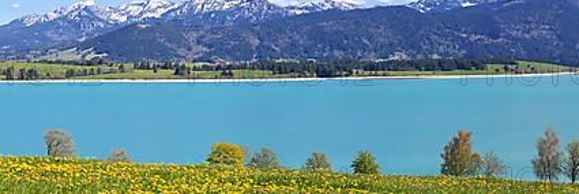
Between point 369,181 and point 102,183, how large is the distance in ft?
26.6

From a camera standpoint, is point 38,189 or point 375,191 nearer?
point 38,189

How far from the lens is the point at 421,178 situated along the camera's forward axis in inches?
985

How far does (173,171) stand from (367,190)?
5.37 m

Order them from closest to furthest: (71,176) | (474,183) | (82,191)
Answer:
(82,191) < (71,176) < (474,183)

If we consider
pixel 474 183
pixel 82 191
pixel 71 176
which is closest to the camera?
pixel 82 191

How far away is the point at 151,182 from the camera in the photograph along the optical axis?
58.6ft

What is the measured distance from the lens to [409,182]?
2248cm

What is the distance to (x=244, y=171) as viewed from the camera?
24.3m

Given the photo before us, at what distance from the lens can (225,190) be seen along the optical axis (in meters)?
16.6

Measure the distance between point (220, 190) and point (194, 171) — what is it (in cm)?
605

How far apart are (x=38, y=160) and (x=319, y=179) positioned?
764cm

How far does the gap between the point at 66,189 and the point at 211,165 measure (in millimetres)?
11461

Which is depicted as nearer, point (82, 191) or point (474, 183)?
point (82, 191)

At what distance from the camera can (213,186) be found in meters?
17.5

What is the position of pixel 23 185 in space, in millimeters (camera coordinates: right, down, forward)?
(-4871, 1611, 15543)

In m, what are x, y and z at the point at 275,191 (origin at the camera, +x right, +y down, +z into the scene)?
(-0.27, 1.93, 17.03)

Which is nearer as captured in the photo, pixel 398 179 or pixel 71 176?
pixel 71 176

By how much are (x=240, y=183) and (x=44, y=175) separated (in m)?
4.25

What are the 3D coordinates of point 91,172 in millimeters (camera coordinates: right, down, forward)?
(-4553, 1743, 19474)

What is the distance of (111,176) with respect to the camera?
731 inches

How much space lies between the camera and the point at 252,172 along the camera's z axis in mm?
23678

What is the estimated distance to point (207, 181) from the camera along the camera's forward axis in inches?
750
